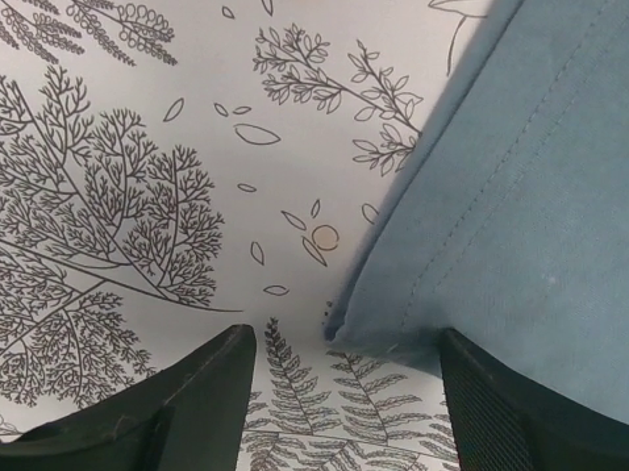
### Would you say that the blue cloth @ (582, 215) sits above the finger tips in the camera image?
Yes.

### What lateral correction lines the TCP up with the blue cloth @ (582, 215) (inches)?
2.5in right, approximately.

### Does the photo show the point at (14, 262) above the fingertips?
Yes.

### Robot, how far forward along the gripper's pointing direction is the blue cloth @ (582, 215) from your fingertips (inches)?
0.7in along the approach axis.

